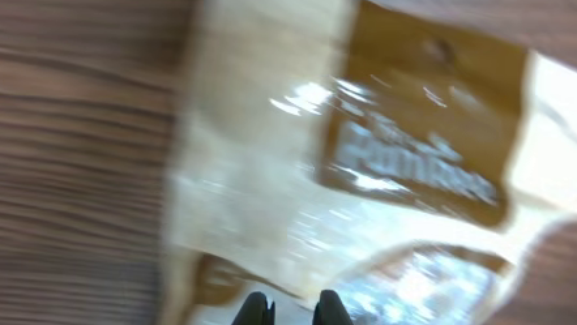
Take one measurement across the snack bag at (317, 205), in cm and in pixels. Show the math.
True size ~ 14.5 cm
Endpoints: (171, 171), (527, 254)
Apparent size = sqrt((527 - 171)**2 + (254 - 171)**2) = 366 px
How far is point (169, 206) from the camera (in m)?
0.157
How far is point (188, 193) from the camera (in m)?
0.151
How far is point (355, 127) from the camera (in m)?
0.147
